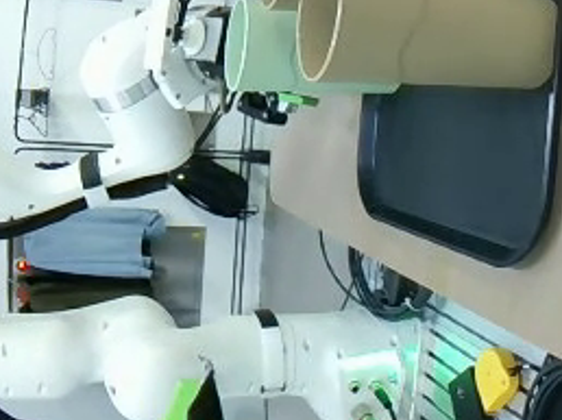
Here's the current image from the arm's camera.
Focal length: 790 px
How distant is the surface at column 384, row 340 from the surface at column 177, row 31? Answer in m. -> 0.5 meters.
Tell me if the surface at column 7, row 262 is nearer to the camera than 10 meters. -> Yes.
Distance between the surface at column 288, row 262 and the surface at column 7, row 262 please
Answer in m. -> 1.6 meters.
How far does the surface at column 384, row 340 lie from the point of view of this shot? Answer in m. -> 1.0 meters.
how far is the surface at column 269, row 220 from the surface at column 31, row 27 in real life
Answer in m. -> 1.7 meters.
